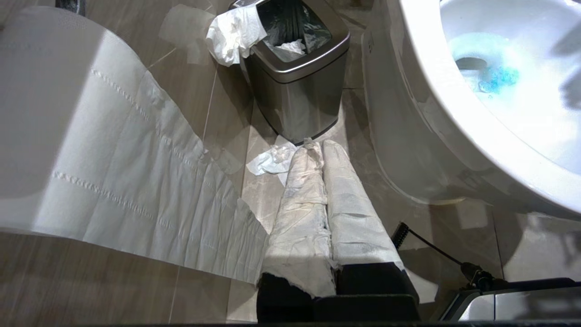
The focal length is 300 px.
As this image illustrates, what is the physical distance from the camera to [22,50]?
0.433 feet

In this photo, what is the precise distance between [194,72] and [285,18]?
0.288 metres

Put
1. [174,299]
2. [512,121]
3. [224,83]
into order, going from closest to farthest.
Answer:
[174,299]
[512,121]
[224,83]

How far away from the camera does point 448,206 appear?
2.439 feet

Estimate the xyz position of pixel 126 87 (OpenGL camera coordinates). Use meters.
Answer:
(-0.091, 0.045, -0.161)

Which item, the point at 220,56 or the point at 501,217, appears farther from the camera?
the point at 501,217

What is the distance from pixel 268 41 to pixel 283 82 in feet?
0.648

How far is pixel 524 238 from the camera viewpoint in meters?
0.707

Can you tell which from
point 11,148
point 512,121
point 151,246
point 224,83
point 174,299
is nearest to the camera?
point 11,148

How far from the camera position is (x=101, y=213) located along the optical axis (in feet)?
0.479

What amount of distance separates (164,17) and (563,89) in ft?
2.032

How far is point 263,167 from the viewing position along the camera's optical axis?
0.785 meters

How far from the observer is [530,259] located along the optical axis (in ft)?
2.259

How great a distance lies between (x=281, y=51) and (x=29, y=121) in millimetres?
515

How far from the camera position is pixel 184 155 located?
23.6cm

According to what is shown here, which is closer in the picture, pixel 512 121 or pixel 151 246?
pixel 151 246

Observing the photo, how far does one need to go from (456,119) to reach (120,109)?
0.328 meters

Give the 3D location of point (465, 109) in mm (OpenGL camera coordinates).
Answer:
(198, 70, -335)

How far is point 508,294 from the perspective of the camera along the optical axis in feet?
1.401

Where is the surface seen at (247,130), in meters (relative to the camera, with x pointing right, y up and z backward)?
(-0.124, 0.110, -0.814)

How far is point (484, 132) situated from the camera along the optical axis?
1.057 ft

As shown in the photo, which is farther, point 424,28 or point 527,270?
point 527,270

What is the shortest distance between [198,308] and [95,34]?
482 mm
